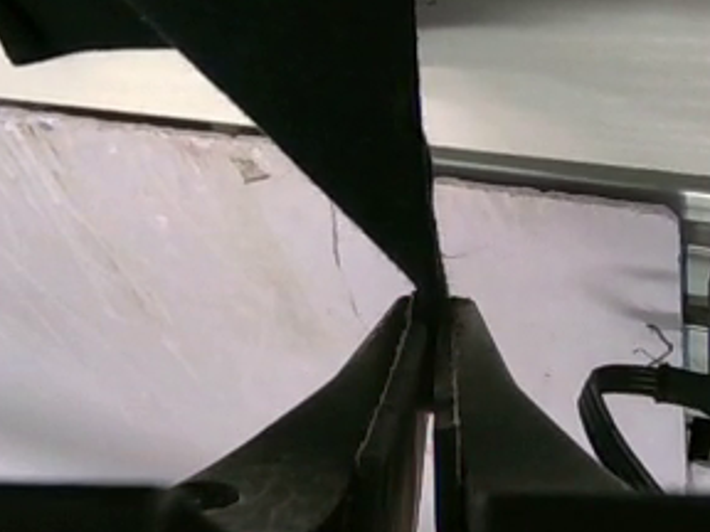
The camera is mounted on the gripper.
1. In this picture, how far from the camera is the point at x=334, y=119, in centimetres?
14.4
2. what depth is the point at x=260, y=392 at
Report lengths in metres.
0.365
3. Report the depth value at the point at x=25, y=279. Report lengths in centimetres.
37.2
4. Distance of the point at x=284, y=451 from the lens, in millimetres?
87
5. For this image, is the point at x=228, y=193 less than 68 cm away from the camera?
Yes
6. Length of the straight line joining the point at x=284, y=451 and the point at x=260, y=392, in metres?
0.281
